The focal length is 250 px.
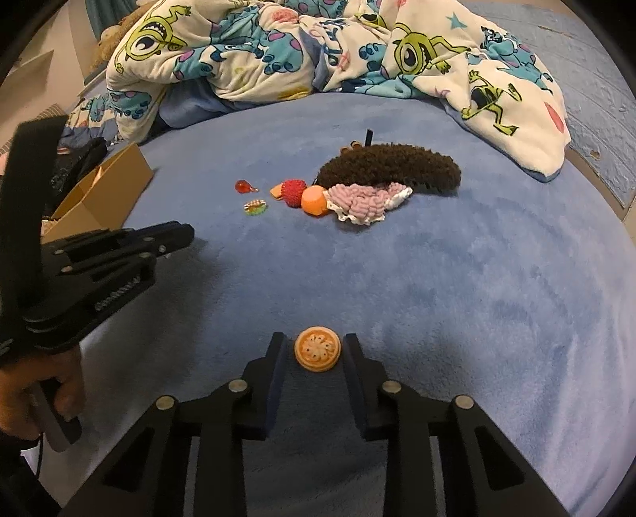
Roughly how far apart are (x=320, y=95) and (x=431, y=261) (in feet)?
1.637

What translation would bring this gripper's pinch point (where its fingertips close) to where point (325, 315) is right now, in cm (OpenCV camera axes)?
(0.6, -1.3, 1.4)

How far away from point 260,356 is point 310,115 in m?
0.389

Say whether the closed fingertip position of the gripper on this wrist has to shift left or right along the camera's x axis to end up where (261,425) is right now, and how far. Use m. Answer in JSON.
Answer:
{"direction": "left", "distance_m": 0.017}

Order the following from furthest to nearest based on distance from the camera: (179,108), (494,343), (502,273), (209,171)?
(179,108) → (209,171) → (502,273) → (494,343)

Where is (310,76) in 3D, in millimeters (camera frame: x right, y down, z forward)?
(-7, -460, 430)

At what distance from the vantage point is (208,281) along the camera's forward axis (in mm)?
174

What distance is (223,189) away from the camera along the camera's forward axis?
0.250m

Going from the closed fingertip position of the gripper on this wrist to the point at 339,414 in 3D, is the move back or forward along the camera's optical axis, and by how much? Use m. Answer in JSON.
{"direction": "back", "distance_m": 0.022}

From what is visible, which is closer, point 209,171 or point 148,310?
point 148,310

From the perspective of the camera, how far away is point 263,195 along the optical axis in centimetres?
22.7

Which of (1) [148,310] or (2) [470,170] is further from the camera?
(2) [470,170]

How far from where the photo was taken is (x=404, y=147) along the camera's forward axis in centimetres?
17.0

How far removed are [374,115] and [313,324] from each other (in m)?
0.347

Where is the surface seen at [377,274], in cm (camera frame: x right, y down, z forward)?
(4.1, 0.0, 15.3)

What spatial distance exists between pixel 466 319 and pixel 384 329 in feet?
0.171

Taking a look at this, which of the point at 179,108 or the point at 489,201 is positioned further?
the point at 179,108

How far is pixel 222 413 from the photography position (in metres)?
0.063

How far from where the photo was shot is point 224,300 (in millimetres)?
161

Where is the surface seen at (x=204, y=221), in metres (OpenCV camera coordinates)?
(-0.106, -0.052, 0.219)

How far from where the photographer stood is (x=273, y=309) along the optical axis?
0.151 metres

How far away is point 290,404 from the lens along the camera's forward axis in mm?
114

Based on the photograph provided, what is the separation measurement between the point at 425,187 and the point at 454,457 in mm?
205

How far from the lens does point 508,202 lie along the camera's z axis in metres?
0.168

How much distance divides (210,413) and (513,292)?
0.179 metres

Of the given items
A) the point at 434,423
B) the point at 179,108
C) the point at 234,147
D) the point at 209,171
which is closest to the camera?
the point at 434,423

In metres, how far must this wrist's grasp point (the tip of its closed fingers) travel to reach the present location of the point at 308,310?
0.023
